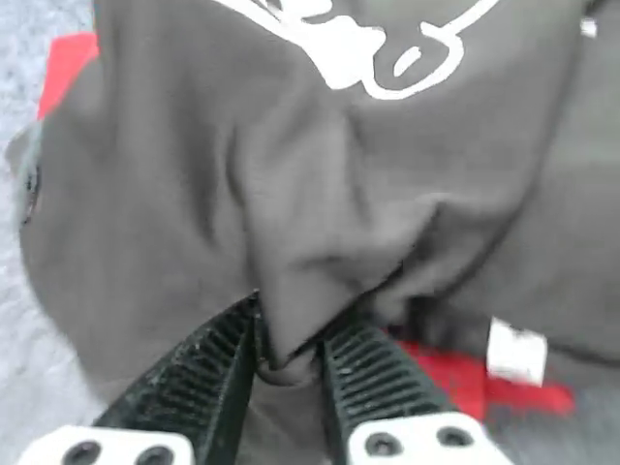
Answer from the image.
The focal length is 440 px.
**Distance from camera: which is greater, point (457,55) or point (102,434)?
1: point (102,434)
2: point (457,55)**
2

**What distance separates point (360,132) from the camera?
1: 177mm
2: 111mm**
2

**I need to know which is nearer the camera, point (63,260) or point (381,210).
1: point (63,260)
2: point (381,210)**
2

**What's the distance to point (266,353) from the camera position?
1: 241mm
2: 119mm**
2

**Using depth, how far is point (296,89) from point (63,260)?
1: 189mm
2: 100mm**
2

